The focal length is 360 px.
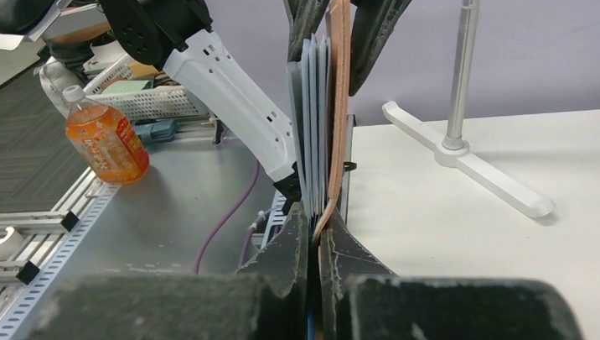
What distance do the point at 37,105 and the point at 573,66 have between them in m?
3.879

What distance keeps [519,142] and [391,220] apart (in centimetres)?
28.5

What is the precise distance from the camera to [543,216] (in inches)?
19.56

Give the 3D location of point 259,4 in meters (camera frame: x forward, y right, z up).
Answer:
(0.659, -0.073, 0.300)

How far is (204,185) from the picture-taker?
27.70 inches

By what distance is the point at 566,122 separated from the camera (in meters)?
0.631

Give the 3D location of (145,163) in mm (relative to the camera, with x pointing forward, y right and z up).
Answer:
(763, -317, 14)

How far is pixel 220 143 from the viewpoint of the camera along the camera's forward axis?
2.615 ft

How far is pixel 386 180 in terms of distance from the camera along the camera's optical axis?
0.617 meters

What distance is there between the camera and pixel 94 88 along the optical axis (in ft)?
3.089

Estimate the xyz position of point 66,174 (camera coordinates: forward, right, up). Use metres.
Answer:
(2.335, -1.455, -0.026)

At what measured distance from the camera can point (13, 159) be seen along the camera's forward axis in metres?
2.623

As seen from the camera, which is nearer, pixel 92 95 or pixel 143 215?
pixel 143 215

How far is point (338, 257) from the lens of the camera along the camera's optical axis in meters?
0.088

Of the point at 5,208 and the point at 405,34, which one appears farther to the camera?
the point at 5,208

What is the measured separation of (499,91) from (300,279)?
2.454 feet

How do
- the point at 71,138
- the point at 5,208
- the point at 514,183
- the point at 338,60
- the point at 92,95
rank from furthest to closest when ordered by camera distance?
the point at 5,208, the point at 92,95, the point at 71,138, the point at 514,183, the point at 338,60

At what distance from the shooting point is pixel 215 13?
2.248 ft

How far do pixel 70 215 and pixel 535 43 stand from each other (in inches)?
35.30

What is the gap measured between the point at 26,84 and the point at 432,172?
439.6 cm

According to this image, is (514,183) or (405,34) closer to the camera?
(514,183)

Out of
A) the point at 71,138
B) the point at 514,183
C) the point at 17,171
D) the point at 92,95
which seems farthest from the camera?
the point at 17,171

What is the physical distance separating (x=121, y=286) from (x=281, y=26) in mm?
701
